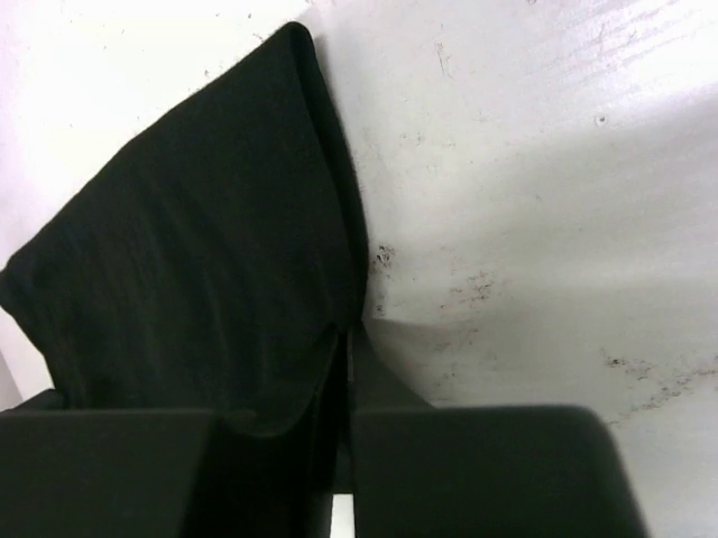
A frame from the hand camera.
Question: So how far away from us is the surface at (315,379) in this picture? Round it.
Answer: Looks like 9cm.

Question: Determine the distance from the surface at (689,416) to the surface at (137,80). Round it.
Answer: Looks like 23cm.

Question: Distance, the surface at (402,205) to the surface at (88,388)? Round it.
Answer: ~32cm

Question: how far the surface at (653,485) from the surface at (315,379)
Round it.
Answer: Close to 9cm.

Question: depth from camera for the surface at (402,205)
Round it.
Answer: Somewhere near 13cm.

